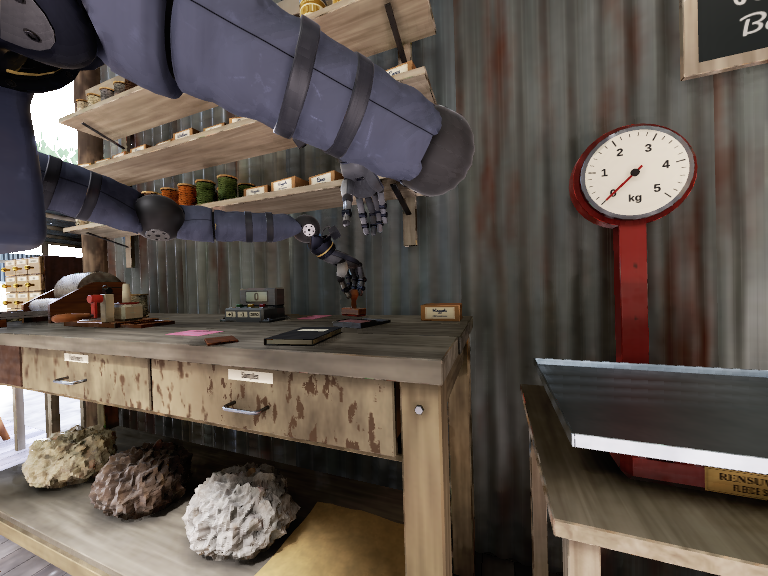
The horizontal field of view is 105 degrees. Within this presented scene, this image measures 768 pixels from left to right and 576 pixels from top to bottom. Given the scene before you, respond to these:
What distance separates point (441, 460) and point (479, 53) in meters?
1.265

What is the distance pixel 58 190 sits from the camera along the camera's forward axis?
47.5 centimetres

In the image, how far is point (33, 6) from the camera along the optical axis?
0.575 feet

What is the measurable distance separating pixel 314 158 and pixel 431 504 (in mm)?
1279

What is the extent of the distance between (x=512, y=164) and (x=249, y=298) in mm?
1060

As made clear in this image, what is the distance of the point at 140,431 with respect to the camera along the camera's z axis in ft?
5.399

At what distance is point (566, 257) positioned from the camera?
3.109ft

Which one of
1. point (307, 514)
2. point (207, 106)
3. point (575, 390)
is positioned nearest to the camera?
point (575, 390)

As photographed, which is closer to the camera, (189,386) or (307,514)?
(189,386)

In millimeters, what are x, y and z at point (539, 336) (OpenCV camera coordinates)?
(519, 162, 983)

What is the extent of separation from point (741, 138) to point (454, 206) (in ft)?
2.550

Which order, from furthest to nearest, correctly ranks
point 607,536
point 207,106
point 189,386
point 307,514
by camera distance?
1. point 207,106
2. point 307,514
3. point 189,386
4. point 607,536

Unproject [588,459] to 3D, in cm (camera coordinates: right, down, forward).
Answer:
(37.6, 31.6, 54.1)

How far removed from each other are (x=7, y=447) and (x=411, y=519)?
2.922 meters

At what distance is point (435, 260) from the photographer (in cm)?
110.3

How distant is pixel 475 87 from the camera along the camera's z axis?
3.434 feet

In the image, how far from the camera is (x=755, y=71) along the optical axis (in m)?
0.786

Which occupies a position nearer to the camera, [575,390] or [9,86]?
[9,86]

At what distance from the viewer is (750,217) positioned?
800 millimetres

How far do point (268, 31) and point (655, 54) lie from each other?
1193 mm

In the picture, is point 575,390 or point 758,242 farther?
point 758,242

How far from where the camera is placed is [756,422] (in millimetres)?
471

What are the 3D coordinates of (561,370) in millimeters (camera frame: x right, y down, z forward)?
(465, 216, 772)
